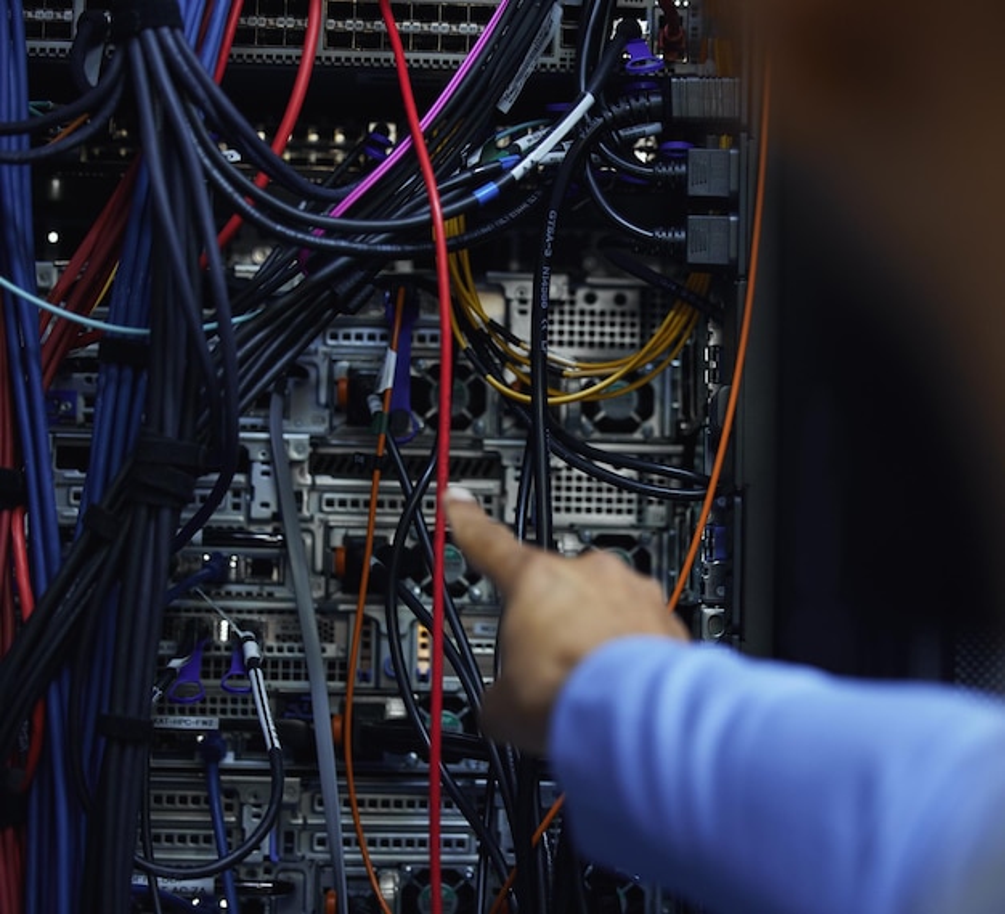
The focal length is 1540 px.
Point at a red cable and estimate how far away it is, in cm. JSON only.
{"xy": [24, 617], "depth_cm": 81.3}
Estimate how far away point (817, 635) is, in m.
0.85
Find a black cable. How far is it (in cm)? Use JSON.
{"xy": [448, 609], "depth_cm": 91.5}
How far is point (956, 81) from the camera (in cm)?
82.1
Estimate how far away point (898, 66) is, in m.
0.82
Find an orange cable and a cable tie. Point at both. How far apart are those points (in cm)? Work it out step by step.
Orange cable: pixel (740, 347), depth ≈ 84.2 cm
Cable tie: pixel (89, 47), depth ≈ 83.9 cm
Difference in the image plane ≈ 39.3 cm
Depth difference = 84.2 - 83.9 = 0.3 cm
Total distance = √(difference in the image plane² + depth difference²) = √(39.3² + 0.3²) = 39.3 cm
